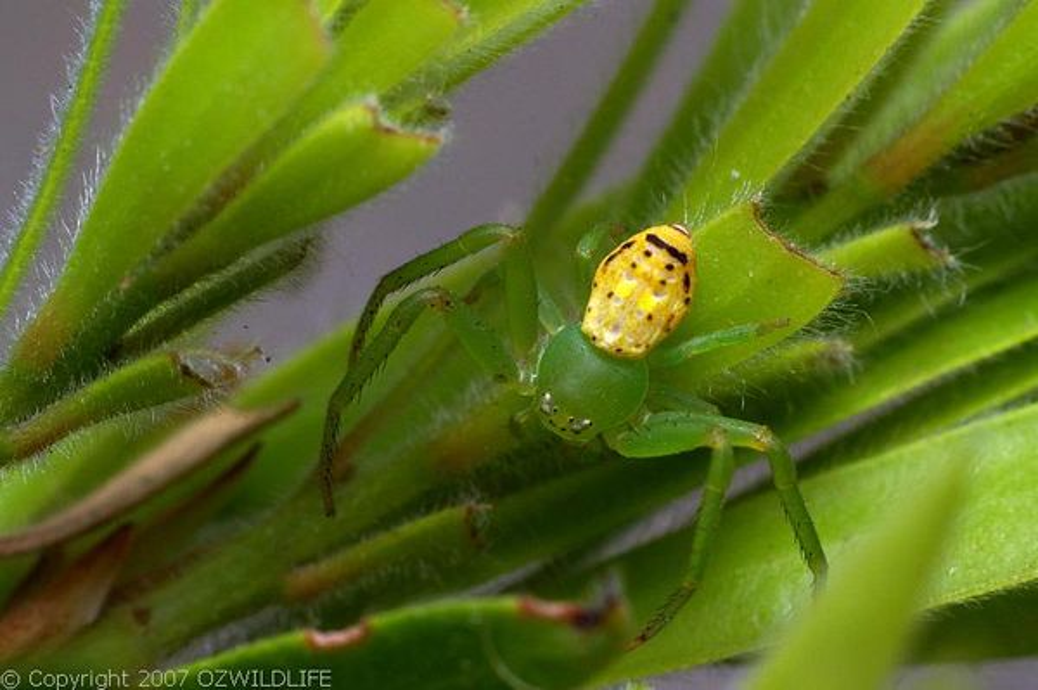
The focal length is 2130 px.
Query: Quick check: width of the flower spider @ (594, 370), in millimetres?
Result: 16 mm
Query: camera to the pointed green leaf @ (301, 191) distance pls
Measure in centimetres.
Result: 6.5 cm
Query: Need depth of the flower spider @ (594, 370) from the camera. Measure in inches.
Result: 3.4 in
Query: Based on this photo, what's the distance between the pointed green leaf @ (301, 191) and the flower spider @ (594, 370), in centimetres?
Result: 2.5 cm
